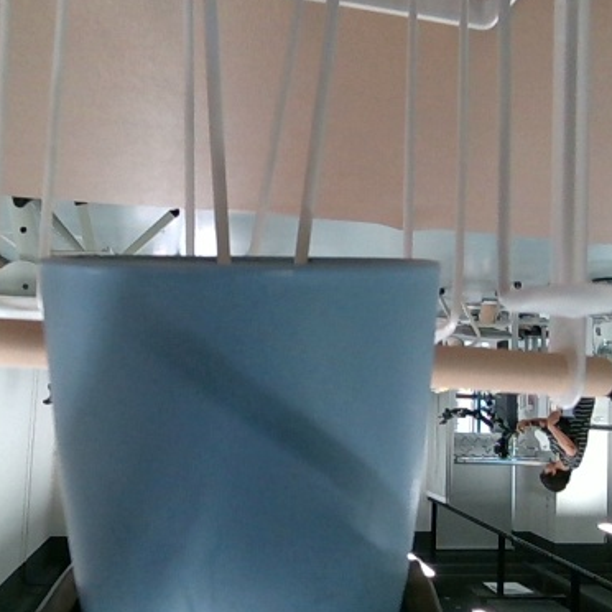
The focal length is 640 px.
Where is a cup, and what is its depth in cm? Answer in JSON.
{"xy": [236, 481], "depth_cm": 11.2}
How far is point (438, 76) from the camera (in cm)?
33.8
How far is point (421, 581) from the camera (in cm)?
14.0
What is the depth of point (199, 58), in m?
0.341
